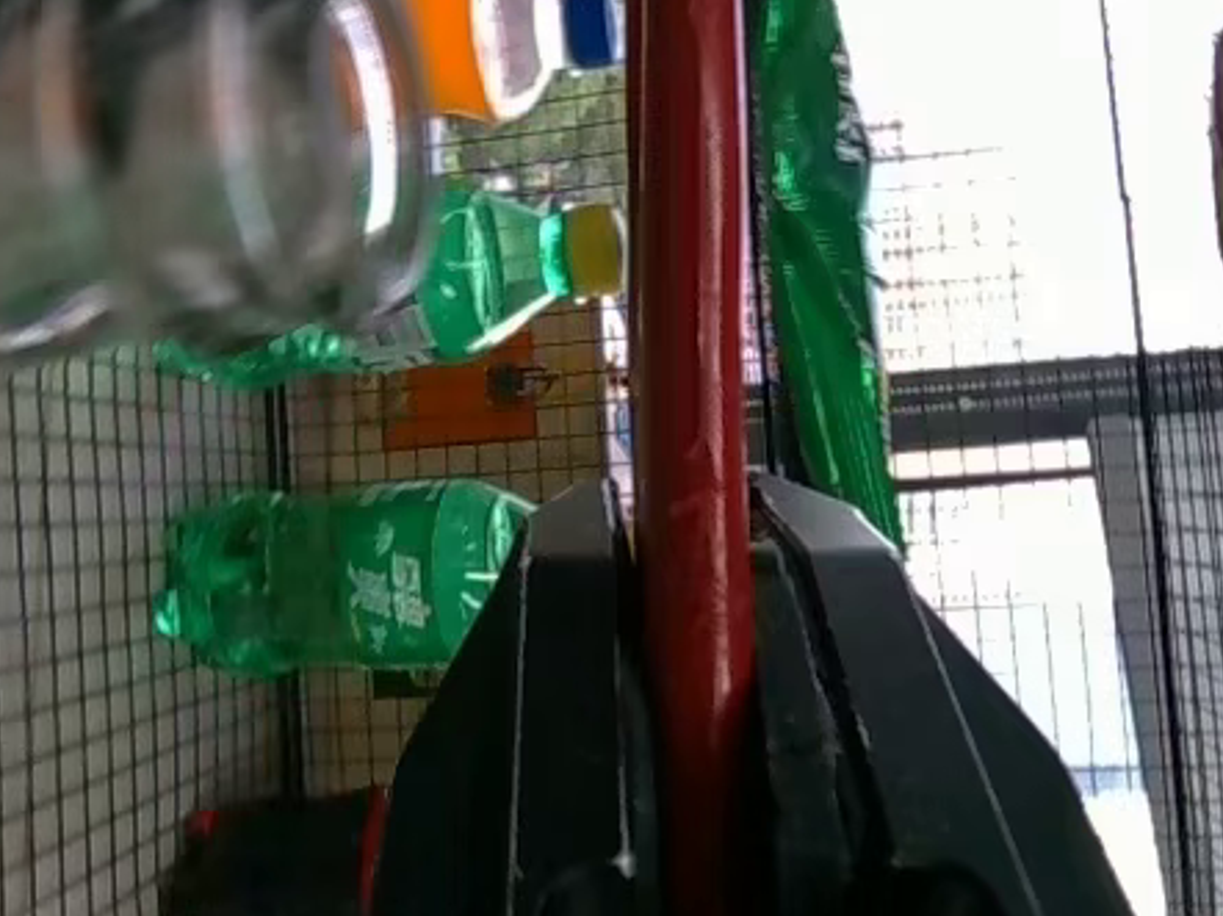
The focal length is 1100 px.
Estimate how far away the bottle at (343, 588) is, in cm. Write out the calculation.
True size: about 5.5 cm
Endpoints: (339, 494), (348, 665)
Size in the image = sqrt((348 - 339)^2 + (665 - 494)^2) = 171 px
Depth = focal length * true size / size in the image = 1100 * 5.5 / 171 = 35.4 cm
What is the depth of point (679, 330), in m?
0.066
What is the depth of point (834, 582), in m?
0.074
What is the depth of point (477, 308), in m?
0.348
